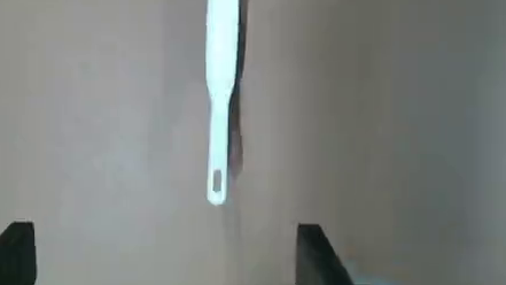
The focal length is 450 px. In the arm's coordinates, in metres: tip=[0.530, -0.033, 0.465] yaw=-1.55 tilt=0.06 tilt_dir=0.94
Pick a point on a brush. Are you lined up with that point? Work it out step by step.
Brush: pixel (219, 86)
Spot straight below the gripper: (209, 93)
Error right in the image ≈ 0.014 m
Error up in the image ≈ 0.015 m
Image right, in the arm's axes = (cos(yaw), sin(yaw)) = (cos(-1.55), sin(-1.55)) = (0.021, -1.000)
Image up, in the arm's axes = (-sin(yaw), cos(yaw)) = (1.000, 0.021)
Move = error right × image right + error up × image up = 0.014 × (0.021, -1.000) + 0.015 × (1.000, 0.021) = (0.015, -0.014) m
New position = tip + move = (0.530, -0.033) + (0.015, -0.014) = (0.545, -0.047) m
Distance to move = √(0.015² + (-0.014)²) = 0.021 m
Lined up (within 0.02 m)? 0.021 ≥ 0.02, so no
